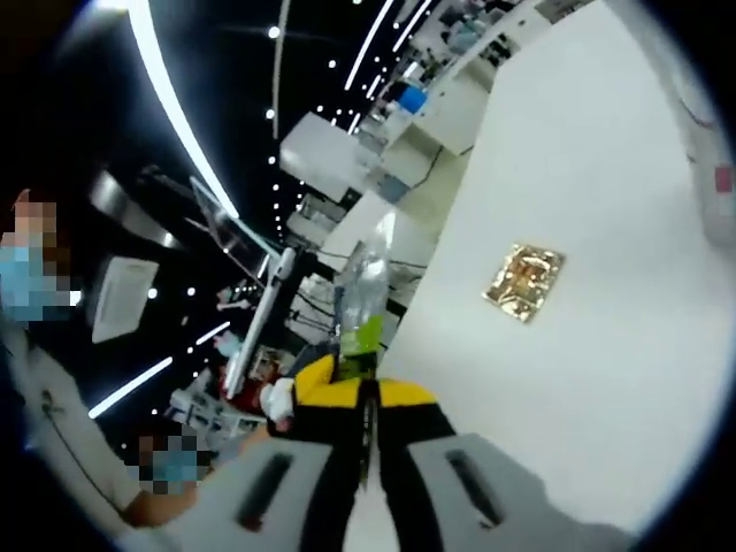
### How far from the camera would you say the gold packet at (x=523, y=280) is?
0.17 meters

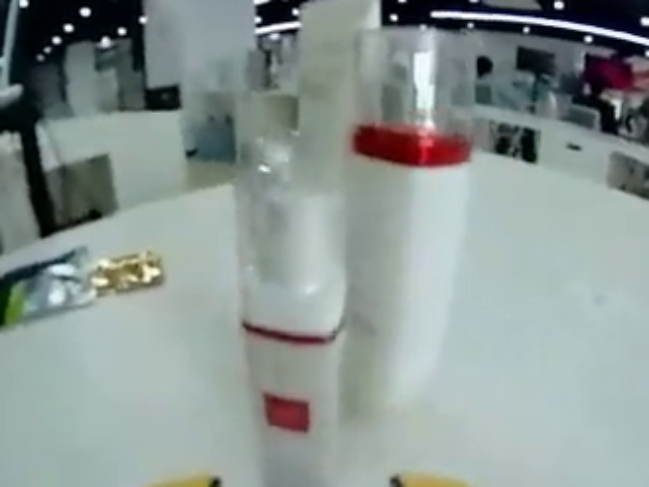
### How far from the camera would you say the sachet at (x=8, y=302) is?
0.27 meters

